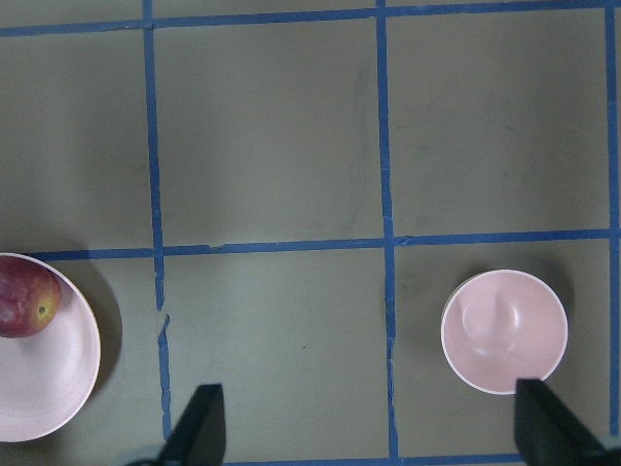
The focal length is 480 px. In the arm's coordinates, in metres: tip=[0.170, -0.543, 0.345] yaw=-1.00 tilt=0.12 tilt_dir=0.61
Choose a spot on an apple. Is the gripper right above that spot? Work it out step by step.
Apple: at (31, 291)
Going straight down, the gripper lands at: (347, 280)
Gap right in the picture ≈ -0.297 m
Gap up in the picture ≈ 0.002 m
Picture right, in the arm's axes = (cos(yaw), sin(yaw)) = (cos(-1.00), sin(-1.00)) = (0.540, -0.841)
Picture up, in the arm's axes = (-sin(yaw), cos(yaw)) = (0.841, 0.540)
Move = gap right × picture right + gap up × picture up = -0.297 × (0.540, -0.841) + 0.002 × (0.841, 0.540) = (-0.159, 0.251) m
Goal = tip + move = (0.170, -0.543) + (-0.159, 0.251) = (0.011, -0.292) m
Distance to move = √((-0.159)² + 0.251²) = 0.297 m
Lined up (within 0.02 m)? 0.297 ≥ 0.02, so no
